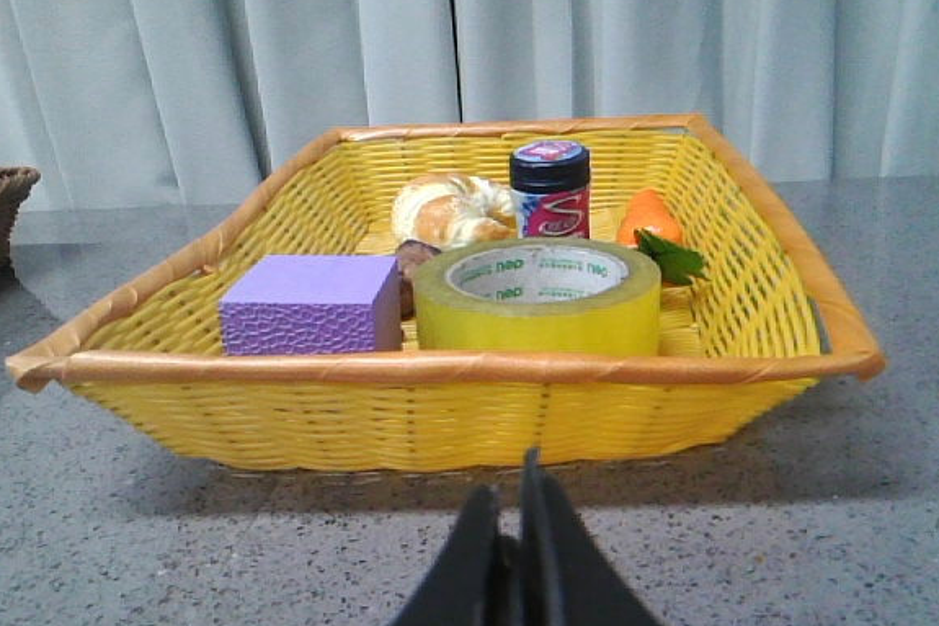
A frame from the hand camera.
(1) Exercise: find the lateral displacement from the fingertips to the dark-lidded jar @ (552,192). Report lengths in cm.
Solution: Should be 2.4 centimeters to the right.
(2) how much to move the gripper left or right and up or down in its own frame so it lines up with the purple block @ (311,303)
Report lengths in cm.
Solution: You'd move 7.8 centimeters to the left and 3.1 centimeters down.
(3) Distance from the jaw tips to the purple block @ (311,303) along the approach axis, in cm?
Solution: I'd say 19.6 centimeters.
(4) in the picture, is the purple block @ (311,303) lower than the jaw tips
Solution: No.
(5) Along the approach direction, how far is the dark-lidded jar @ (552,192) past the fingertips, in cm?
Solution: About 35.8 centimeters.
